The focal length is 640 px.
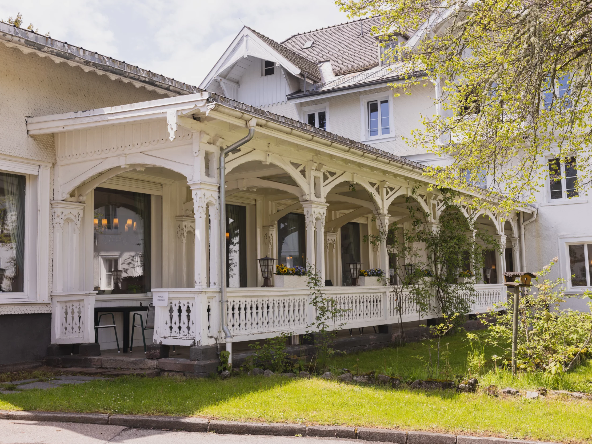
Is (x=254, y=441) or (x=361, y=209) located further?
(x=361, y=209)

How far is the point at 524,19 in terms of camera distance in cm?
917

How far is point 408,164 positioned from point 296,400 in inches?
300

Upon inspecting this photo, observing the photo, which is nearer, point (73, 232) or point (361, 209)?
point (73, 232)

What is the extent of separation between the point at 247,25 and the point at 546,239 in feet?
38.5

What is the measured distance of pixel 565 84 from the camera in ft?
63.1

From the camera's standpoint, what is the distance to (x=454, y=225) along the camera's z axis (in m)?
15.5

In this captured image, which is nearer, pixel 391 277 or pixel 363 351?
pixel 363 351

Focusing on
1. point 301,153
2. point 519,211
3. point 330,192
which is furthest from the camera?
point 519,211

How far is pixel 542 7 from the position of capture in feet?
29.9

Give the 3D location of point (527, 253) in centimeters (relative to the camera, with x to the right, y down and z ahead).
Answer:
(735, 101, 2028)

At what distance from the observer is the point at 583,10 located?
8.72m

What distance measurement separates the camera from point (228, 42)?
21898mm

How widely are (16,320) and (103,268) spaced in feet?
6.52

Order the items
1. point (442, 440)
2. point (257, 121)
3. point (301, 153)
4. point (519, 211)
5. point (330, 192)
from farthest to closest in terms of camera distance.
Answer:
point (519, 211) > point (330, 192) > point (301, 153) > point (257, 121) > point (442, 440)

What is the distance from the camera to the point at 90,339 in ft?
32.8

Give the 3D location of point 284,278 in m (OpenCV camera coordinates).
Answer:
(-0.19, 0.95, 10.96)

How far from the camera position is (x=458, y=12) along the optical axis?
10474mm

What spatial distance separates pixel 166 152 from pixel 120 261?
3.31m

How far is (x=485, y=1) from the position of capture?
9929 millimetres

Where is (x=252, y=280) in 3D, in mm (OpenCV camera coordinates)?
(-989, 1349, 14807)

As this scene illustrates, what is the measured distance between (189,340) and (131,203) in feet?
13.6

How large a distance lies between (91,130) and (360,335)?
6472 mm
